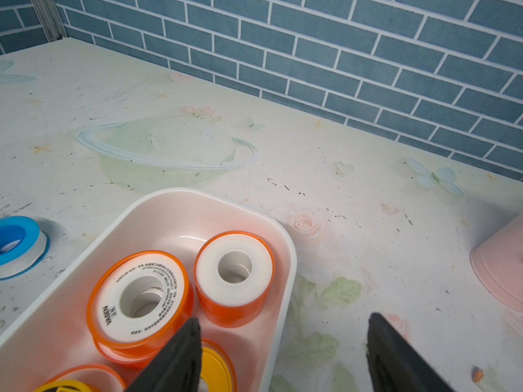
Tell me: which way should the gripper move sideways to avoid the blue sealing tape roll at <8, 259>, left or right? right
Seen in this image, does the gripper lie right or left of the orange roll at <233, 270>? right
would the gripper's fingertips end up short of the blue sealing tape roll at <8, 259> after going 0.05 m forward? yes
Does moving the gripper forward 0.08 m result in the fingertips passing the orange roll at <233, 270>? no
